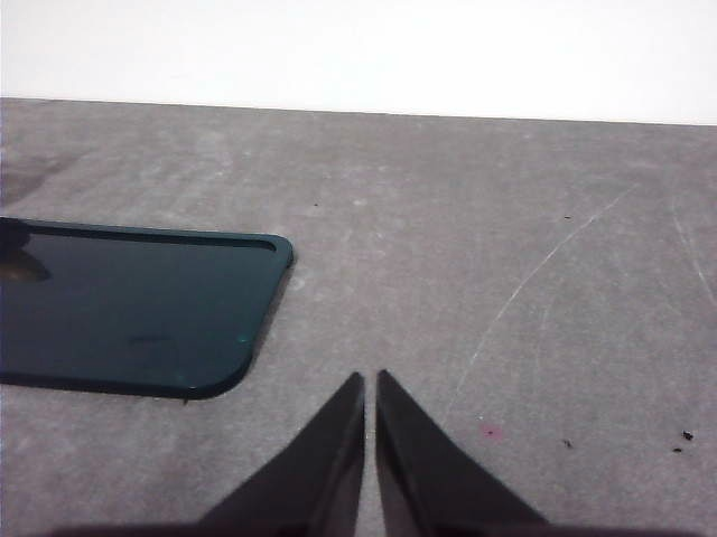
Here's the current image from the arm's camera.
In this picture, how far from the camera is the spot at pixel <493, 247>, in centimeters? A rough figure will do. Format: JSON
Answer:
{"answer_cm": 41}
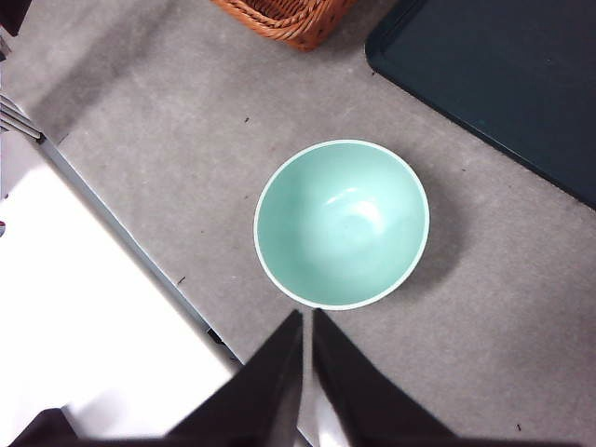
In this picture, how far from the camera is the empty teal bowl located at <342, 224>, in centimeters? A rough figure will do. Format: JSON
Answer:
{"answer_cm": 34}
